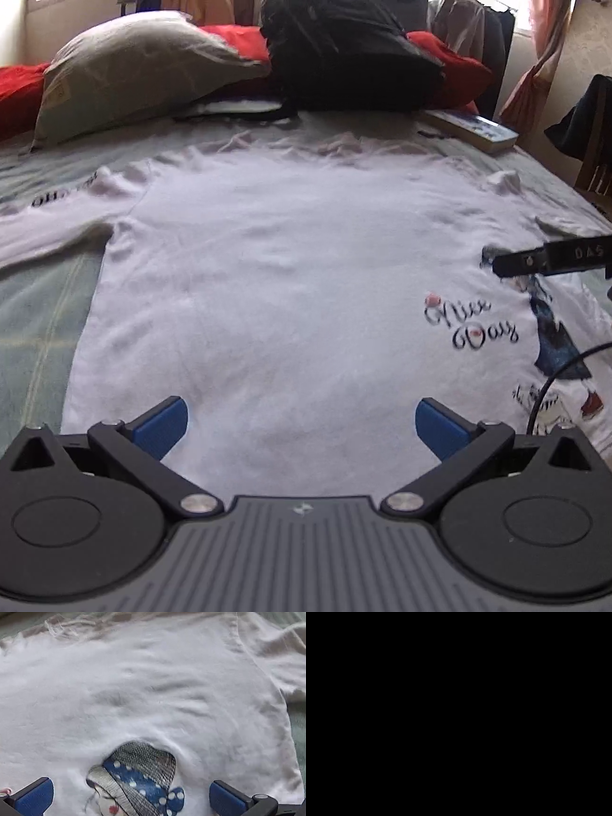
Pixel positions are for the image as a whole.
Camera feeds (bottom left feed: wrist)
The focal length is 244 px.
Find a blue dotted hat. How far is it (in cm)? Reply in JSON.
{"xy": [140, 788], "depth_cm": 15.7}
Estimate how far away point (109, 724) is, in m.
0.20
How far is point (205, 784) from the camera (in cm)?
14.9
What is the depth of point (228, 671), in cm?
21.2
